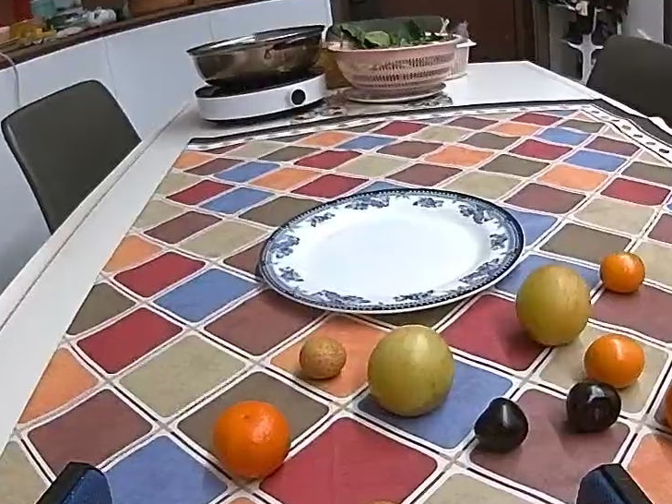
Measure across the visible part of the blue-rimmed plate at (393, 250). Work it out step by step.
True size ≈ 22.0 cm
Edge pixels: (257, 266), (523, 234)
Size in pixels = √((523 - 257)² + (266 - 234)²) = 268 px
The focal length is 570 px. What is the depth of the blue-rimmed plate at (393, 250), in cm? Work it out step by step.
Depth = focal length × true size / size in pixels = 570 × 22.0 / 268 = 46.8 cm
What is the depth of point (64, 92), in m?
1.007
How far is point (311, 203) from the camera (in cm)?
59.8
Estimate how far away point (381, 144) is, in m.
0.756
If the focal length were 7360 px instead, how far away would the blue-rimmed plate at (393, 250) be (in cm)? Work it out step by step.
Depth = focal length × true size / size in pixels = 7360 × 22.0 / 268 = 604.2 cm
